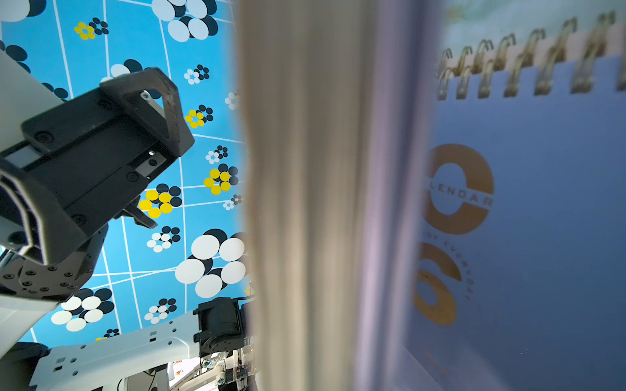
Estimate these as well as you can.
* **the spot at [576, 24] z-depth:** 6.6 centimetres
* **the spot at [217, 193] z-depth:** 68.3 centimetres
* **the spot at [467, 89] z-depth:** 8.4 centimetres
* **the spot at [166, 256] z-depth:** 64.8 centimetres
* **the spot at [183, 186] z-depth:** 63.6 centimetres
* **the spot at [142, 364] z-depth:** 35.5 centimetres
